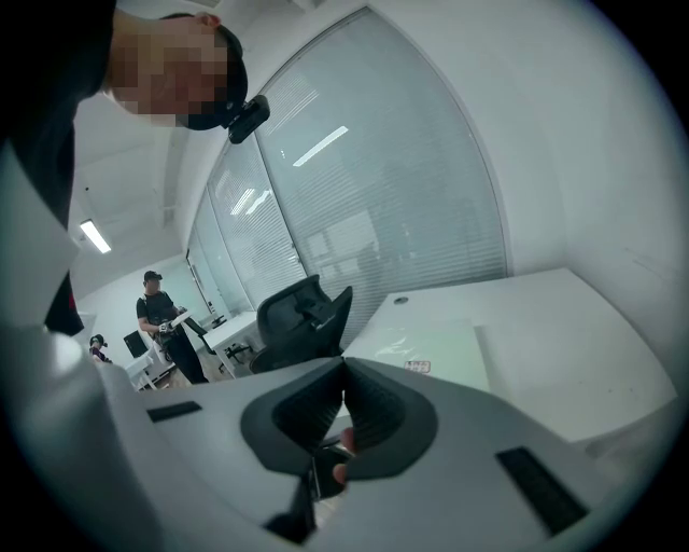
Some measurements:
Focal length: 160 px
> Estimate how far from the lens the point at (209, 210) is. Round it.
5 ft
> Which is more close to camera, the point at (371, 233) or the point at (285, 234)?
the point at (371, 233)
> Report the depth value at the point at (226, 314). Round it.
8 ft
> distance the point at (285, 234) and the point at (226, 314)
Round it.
8 ft
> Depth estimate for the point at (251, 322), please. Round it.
4 ft
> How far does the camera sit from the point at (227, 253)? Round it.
5 ft
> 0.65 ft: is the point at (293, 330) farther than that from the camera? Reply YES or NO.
YES
